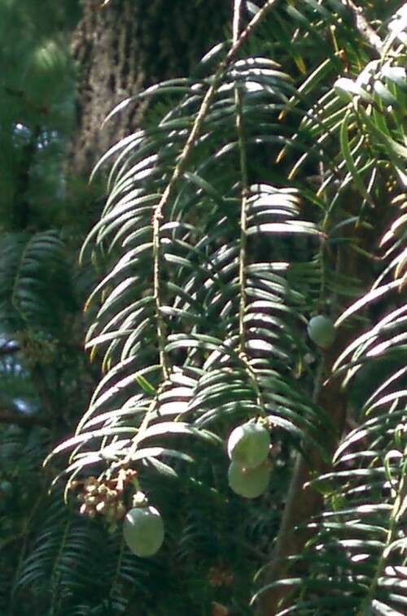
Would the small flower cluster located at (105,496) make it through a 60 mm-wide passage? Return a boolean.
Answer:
True
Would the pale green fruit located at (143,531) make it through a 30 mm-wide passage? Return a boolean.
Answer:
True
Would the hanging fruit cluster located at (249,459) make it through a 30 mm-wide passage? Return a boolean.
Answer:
True
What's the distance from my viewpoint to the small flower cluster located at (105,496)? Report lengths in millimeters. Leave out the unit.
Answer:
824
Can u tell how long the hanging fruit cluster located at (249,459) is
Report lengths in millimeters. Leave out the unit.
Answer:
36
